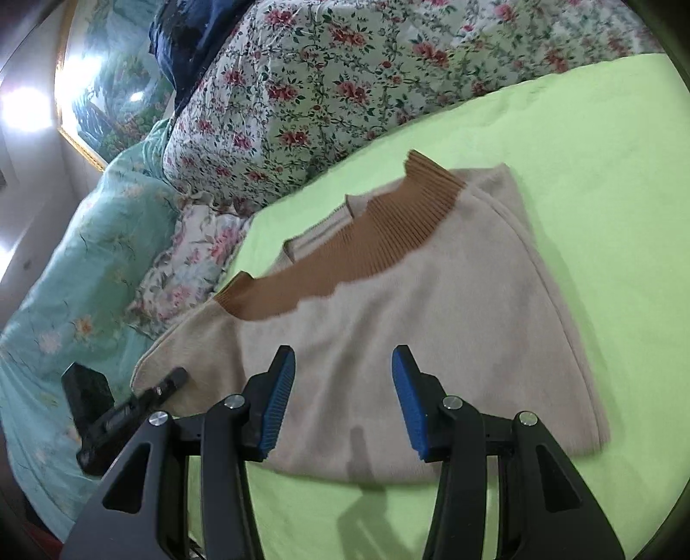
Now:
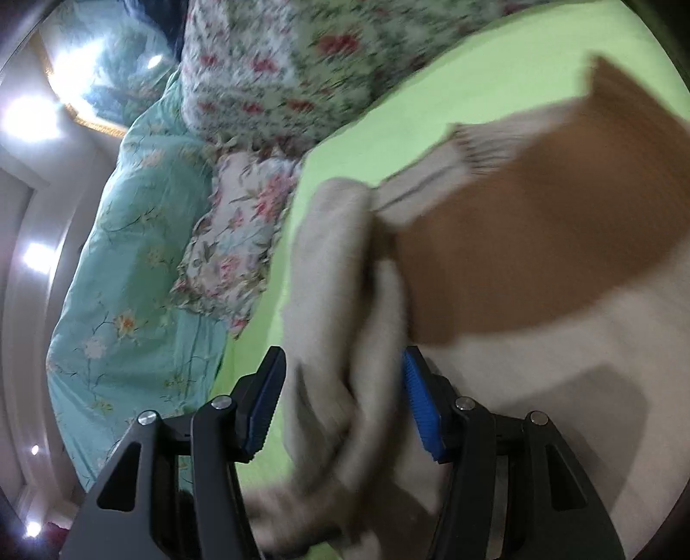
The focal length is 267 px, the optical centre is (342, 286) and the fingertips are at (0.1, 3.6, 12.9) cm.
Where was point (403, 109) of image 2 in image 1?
[325, 187]
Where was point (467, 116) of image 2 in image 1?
[356, 190]
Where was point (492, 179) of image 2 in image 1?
[358, 222]
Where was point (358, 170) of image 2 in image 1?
[290, 227]
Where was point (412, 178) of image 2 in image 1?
[322, 227]
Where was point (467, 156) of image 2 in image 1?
[350, 212]
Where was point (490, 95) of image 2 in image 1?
[371, 179]
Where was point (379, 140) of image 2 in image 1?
[307, 207]
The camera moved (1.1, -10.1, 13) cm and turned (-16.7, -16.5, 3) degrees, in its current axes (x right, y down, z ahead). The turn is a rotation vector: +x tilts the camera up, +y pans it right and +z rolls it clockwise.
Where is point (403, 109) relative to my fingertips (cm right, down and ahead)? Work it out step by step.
Same point in image 1: (325, 187)
Lens distortion: too large to triangulate
Estimated depth ≈ 23.0 cm
Right of the camera ≈ 6.3 cm
Down from the camera ≈ -18.6 cm
From the fingertips = (right, down, depth) - fingertips = (6.3, -18.6, 23.0) - (0.1, 3.6, 12.9) = (6.2, -22.2, 10.1) cm
Is that point where the fingertips would close? no
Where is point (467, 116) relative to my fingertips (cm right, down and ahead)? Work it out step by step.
Same point in image 1: (356, 190)
Lens distortion: too large to triangulate
Estimated depth ≈ 15.6 cm
Right of the camera ≈ 9.5 cm
Down from the camera ≈ -12.9 cm
From the fingertips = (right, down, depth) - fingertips = (9.5, -12.9, 15.6) - (0.1, 3.6, 12.9) = (9.4, -16.5, 2.7) cm
Is that point where the fingertips would close? no
